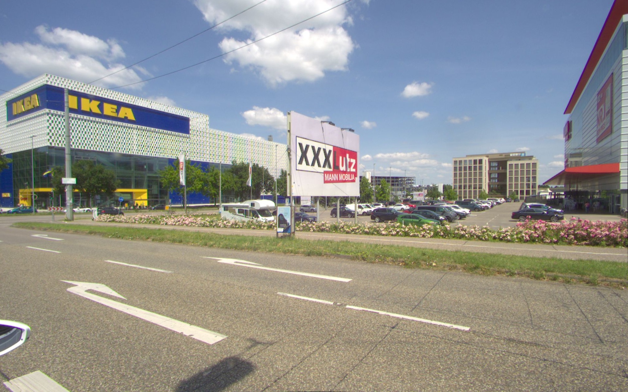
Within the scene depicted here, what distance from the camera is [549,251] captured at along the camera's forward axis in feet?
30.0

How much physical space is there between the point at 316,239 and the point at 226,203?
27699mm

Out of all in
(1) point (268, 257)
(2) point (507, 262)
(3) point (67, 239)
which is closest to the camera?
(2) point (507, 262)

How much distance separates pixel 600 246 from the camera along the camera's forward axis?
980 centimetres

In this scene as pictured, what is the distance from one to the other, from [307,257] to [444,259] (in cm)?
361

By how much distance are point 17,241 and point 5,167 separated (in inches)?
3100

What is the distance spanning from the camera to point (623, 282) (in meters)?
5.78

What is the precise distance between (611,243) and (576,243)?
865mm

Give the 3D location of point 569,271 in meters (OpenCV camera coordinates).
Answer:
(5.04, 1.32, 6.34)

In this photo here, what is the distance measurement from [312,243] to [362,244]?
5.02 feet

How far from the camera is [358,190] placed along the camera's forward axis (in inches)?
905

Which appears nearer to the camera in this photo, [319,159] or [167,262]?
[167,262]

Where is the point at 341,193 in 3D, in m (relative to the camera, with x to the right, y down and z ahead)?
(1.81, -0.55, 21.01)

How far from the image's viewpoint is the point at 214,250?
10523 millimetres

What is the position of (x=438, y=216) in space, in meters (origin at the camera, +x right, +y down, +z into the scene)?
(13.05, 1.44, 33.69)

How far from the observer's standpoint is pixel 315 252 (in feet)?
30.4

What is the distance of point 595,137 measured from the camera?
57.5m

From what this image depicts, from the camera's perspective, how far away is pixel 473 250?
915cm

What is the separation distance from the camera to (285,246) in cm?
996

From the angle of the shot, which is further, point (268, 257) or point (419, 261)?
point (268, 257)

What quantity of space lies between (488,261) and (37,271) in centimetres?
1012

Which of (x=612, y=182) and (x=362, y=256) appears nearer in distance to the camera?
(x=362, y=256)

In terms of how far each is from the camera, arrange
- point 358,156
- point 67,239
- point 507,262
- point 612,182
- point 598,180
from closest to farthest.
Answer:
point 507,262, point 67,239, point 358,156, point 612,182, point 598,180
